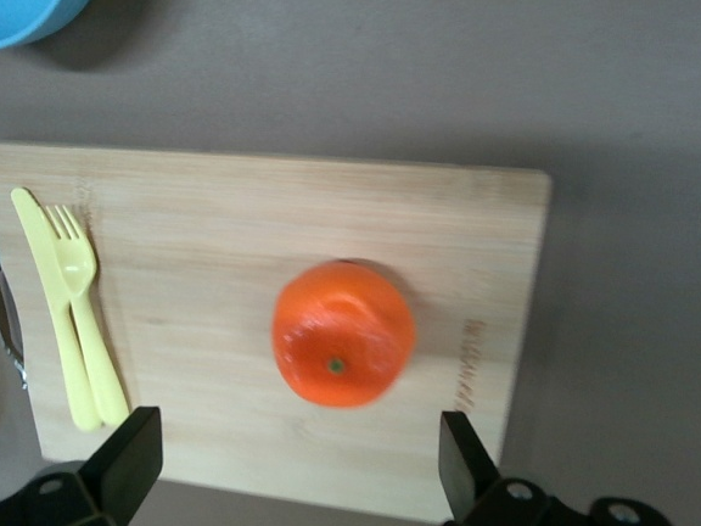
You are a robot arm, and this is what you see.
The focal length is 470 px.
To grasp the orange at (345, 331), the gripper must open about 7.3 cm.
The orange at (345, 331) is at a depth of 22.5 cm.
